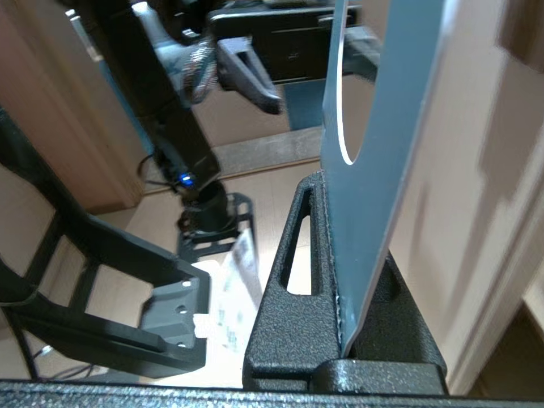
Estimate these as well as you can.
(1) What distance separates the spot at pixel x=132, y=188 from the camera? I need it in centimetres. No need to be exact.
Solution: 146 centimetres
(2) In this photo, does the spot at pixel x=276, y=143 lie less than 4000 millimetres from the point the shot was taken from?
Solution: yes
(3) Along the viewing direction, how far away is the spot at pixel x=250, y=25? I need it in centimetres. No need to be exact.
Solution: 24 centimetres
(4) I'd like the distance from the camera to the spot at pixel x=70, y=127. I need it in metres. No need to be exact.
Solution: 1.23 metres
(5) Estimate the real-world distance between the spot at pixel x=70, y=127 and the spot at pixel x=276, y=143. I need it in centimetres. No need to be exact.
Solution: 80 centimetres
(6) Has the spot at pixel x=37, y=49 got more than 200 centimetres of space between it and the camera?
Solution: no
